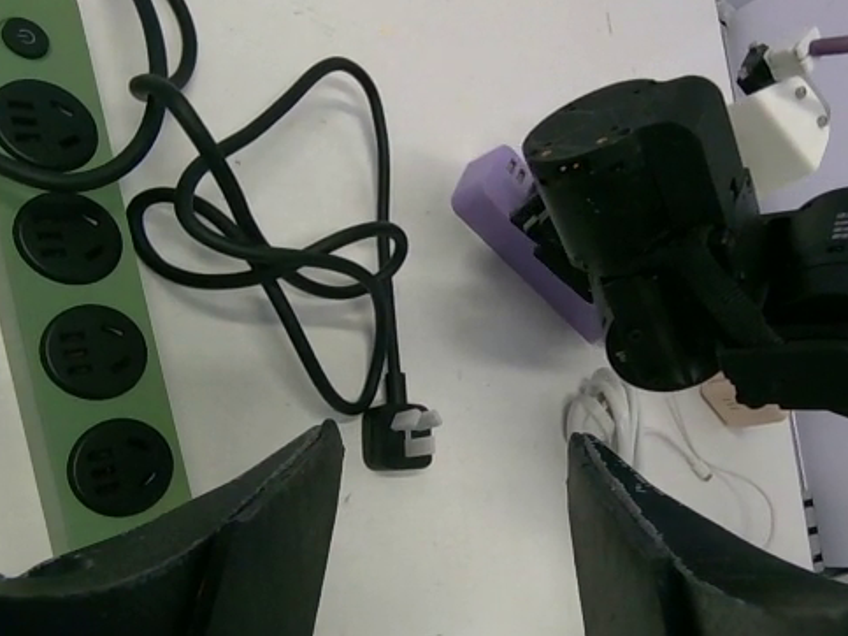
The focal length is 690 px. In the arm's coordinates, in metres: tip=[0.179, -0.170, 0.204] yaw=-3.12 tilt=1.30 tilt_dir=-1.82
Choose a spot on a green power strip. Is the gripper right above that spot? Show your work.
Green power strip: pixel (93, 406)
Spot straight below the gripper: (140, 505)
Error right in the picture ≈ -0.030 m
Error up in the picture ≈ 0.032 m
Picture right, in the arm's axes = (cos(yaw), sin(yaw)) = (cos(-3.12), sin(-3.12)) = (-1.000, -0.022)
Picture up, in the arm's axes = (-sin(yaw), cos(yaw)) = (0.022, -1.000)
Move = error right × picture right + error up × picture up = -0.030 × (-1.000, -0.022) + 0.032 × (0.022, -1.000) = (0.031, -0.031) m
New position = tip + move = (0.179, -0.170) + (0.031, -0.031) = (0.210, -0.201) m
Distance to move = √(0.031² + (-0.031)²) = 0.044 m
Lined up (within 0.02 m)? 0.044 ≥ 0.02, so no
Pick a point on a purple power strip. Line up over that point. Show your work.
Purple power strip: pixel (495, 183)
Spot straight below the gripper: (140, 505)
Error right in the picture ≈ 0.155 m
Error up in the picture ≈ 0.199 m
Picture right, in the arm's axes = (cos(yaw), sin(yaw)) = (cos(-3.12), sin(-3.12)) = (-1.000, -0.022)
Picture up, in the arm's axes = (-sin(yaw), cos(yaw)) = (0.022, -1.000)
Move = error right × picture right + error up × picture up = 0.155 × (-1.000, -0.022) + 0.199 × (0.022, -1.000) = (-0.151, -0.202) m
New position = tip + move = (0.179, -0.170) + (-0.151, -0.202) = (0.028, -0.372) m
Distance to move = √((-0.151)² + (-0.202)²) = 0.252 m
Lined up before moving (within 0.02 m)? 0.252 ≥ 0.02, so no
